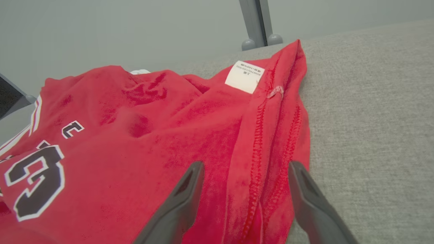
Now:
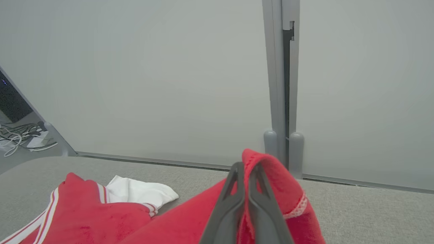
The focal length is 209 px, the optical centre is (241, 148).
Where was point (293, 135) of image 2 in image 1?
[270, 38]
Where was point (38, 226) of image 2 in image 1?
[33, 132]
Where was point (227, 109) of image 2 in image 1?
[198, 25]
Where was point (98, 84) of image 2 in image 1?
[63, 33]
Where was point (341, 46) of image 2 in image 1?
out of view
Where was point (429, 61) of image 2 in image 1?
out of view
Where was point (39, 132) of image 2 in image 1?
hidden
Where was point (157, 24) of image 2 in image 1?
out of view
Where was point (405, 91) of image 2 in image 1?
out of view
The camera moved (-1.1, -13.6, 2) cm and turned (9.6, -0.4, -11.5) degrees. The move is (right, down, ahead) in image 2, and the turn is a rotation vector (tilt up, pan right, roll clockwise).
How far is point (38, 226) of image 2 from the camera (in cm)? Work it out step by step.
Match in image 1: (33, 132)
Lens distortion: too large to triangulate
Depth by eye ≈ 26.8 cm
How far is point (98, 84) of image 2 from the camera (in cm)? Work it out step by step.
Match in image 1: (63, 33)
Lens distortion: too large to triangulate
Depth by eye ≈ 63.6 cm
